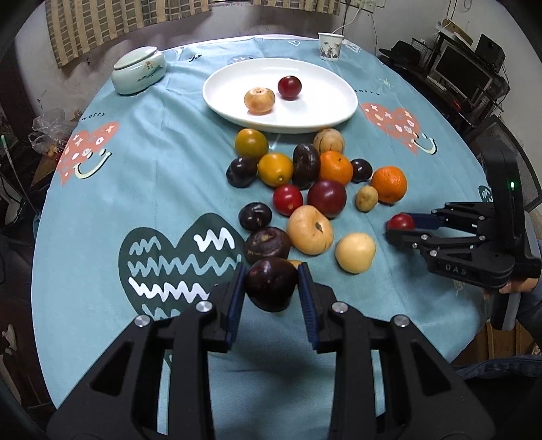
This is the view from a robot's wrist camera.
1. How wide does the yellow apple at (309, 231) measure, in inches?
I'd put it at 1.8 in.
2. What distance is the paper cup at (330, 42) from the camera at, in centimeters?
I'd estimate 39.5 cm.
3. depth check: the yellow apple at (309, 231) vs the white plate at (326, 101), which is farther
That would be the white plate.
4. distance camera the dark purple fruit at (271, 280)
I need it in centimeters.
11.2 cm, roughly.
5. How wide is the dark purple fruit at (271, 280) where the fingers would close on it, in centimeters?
Around 2.9 cm across.
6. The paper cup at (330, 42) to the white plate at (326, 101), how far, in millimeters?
Close to 278 mm.
